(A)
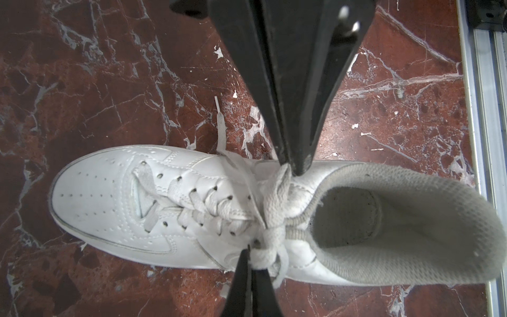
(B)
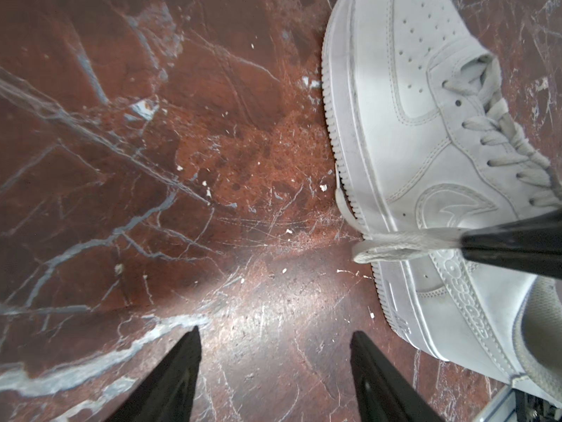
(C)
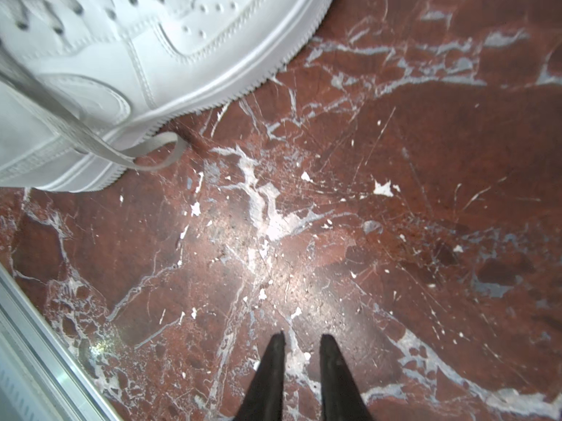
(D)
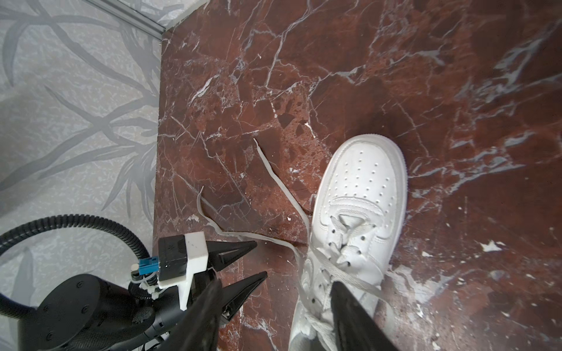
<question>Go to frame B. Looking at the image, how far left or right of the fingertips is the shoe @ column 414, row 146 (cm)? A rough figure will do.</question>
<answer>9 centimetres right.</answer>
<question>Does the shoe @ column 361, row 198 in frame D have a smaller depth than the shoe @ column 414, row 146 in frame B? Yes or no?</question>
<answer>No.</answer>
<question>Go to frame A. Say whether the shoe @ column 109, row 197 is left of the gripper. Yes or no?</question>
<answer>Yes.</answer>
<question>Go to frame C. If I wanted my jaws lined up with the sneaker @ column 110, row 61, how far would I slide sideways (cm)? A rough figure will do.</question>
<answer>9 centimetres left.</answer>
